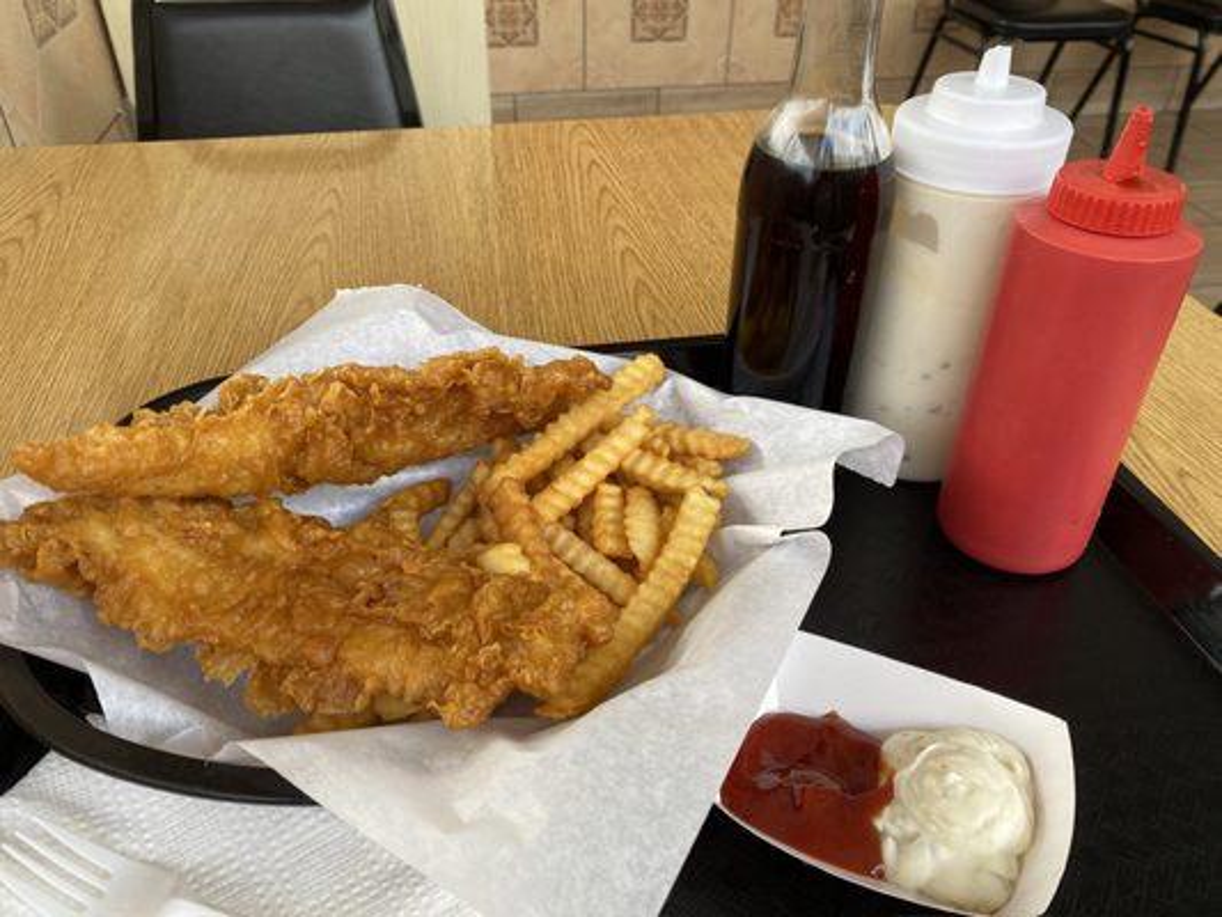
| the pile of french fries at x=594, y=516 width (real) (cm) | 9.6 |
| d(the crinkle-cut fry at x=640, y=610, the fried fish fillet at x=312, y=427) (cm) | 13.7 |
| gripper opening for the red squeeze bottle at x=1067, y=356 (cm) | 5.9 |
